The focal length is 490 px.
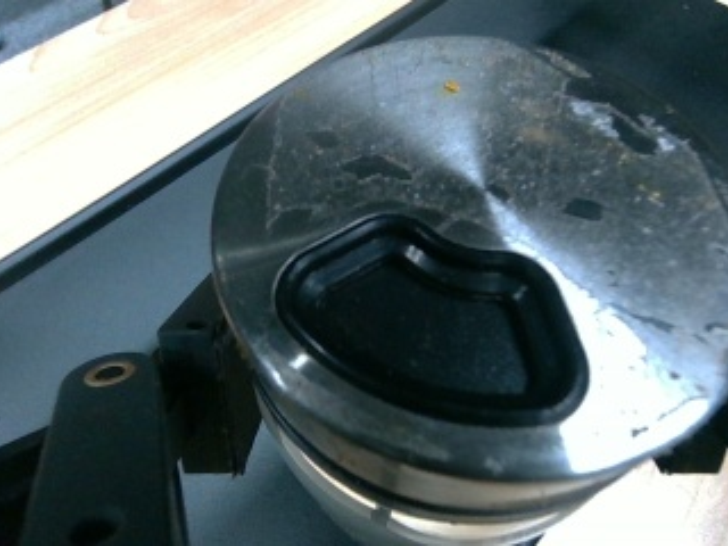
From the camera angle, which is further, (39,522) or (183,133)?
(183,133)

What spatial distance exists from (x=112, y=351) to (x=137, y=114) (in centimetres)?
12.5

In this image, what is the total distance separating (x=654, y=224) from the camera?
67 mm

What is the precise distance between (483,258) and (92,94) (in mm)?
257

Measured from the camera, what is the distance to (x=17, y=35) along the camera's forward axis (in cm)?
141.0

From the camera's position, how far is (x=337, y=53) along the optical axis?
0.875 ft

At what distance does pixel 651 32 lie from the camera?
0.269m

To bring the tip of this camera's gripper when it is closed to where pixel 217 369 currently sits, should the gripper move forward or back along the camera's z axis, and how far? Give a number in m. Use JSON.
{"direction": "back", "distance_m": 0.034}

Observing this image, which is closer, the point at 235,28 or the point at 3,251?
the point at 3,251

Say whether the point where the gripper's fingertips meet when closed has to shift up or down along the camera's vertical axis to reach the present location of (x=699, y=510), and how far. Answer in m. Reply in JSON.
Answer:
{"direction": "down", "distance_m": 0.067}

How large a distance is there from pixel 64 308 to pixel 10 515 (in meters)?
0.138

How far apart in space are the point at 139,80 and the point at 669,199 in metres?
0.264

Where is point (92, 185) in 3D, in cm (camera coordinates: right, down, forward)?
(-11.8, -3.8, 22.1)

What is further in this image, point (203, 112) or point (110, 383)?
point (203, 112)

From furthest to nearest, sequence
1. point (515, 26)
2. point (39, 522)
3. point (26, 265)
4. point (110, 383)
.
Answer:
point (515, 26)
point (26, 265)
point (110, 383)
point (39, 522)

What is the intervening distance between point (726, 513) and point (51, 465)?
17.9 centimetres

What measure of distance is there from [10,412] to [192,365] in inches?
5.20

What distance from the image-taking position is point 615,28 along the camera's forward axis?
0.271m

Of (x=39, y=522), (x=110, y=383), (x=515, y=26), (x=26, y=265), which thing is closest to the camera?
(x=39, y=522)

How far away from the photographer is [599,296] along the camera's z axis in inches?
2.46

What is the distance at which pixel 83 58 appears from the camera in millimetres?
270

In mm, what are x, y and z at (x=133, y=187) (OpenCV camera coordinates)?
(-99, -37, 218)

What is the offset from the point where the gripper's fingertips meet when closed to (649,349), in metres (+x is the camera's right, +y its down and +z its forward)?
(0.018, 0.003, -0.053)

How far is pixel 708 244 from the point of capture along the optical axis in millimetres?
65

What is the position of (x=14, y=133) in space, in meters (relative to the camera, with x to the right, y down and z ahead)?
(-0.164, -0.066, 0.241)

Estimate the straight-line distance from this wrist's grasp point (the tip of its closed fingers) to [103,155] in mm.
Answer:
190

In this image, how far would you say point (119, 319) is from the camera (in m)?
0.186
